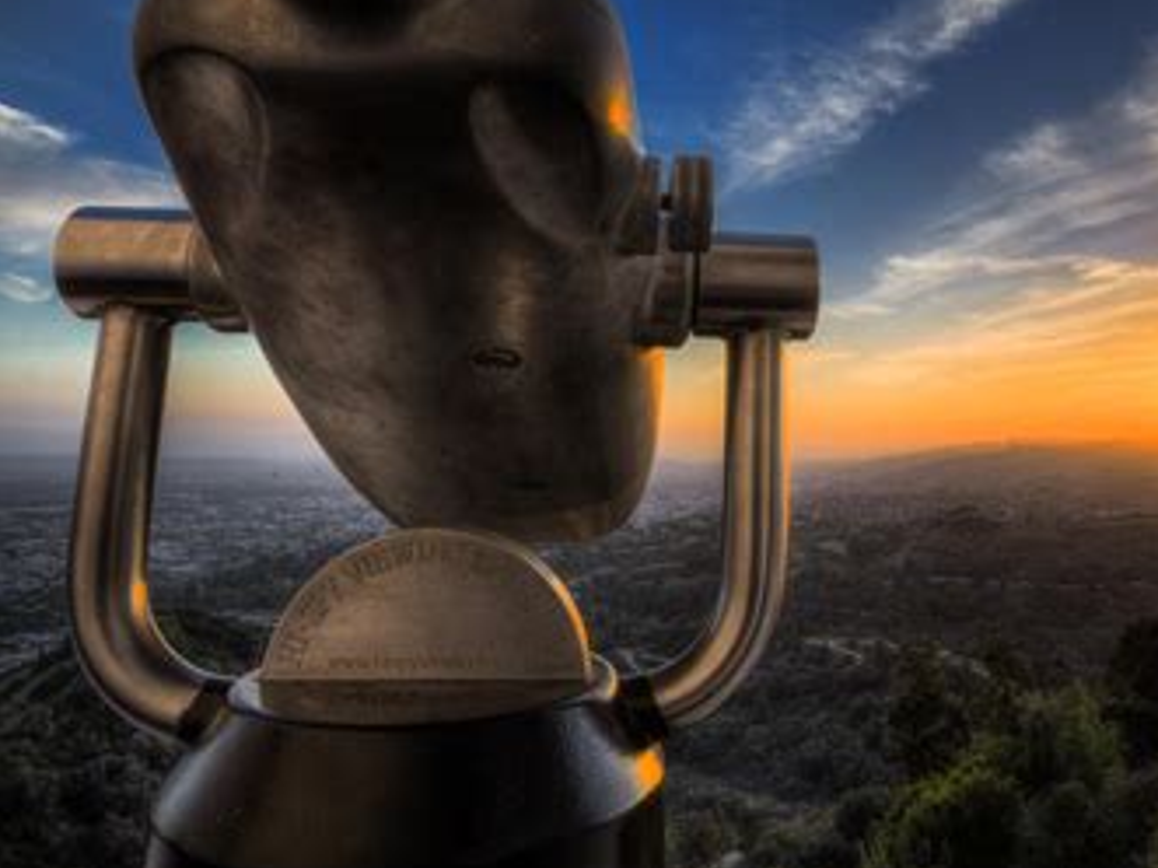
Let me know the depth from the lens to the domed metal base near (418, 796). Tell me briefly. About 672 mm from the camera.
